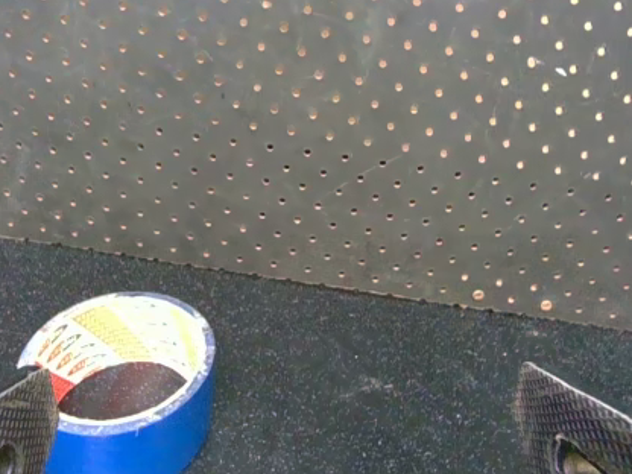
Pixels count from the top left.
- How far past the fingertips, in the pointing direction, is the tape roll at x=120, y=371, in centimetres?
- 13.8 centimetres ahead.
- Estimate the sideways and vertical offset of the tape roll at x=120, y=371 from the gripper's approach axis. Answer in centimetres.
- Shift 9.9 centimetres left and 14.1 centimetres down.
